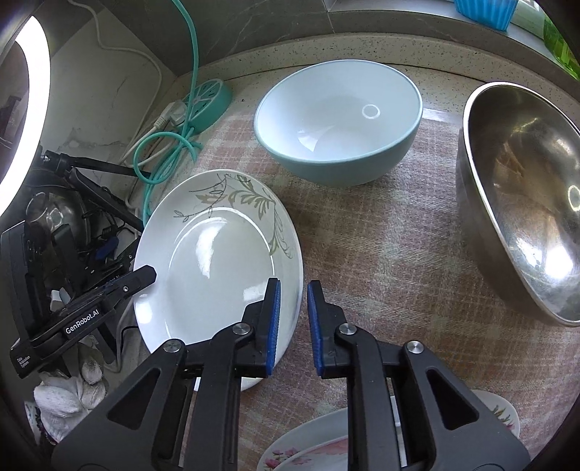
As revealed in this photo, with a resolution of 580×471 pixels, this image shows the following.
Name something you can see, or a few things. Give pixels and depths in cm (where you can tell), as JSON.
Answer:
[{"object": "checked cloth", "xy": [381, 254], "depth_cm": 13.8}, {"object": "large steel bowl", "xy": [518, 203]}, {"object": "flowered plate", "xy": [311, 442]}, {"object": "teal bowl", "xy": [337, 120], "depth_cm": 15.3}]

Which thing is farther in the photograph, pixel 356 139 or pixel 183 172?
pixel 183 172

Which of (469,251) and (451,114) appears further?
(451,114)

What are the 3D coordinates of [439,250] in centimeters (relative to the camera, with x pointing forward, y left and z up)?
(12.3, -9.8, -1.4)

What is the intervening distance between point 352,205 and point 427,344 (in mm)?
110

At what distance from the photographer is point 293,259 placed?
0.14m

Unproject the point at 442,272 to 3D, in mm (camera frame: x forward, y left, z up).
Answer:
(119, -98, -28)

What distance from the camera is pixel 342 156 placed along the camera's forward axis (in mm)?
147

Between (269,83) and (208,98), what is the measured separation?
0.10 meters

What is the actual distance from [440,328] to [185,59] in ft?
1.79

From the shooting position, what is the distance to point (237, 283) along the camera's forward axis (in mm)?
166

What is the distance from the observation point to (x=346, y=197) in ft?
0.52

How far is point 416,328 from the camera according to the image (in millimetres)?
115

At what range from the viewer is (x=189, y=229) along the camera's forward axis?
0.20 meters

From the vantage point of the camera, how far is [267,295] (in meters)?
0.10

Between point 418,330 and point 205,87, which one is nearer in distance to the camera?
point 418,330

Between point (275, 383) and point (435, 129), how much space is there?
0.24m

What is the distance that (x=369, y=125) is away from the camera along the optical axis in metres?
0.14
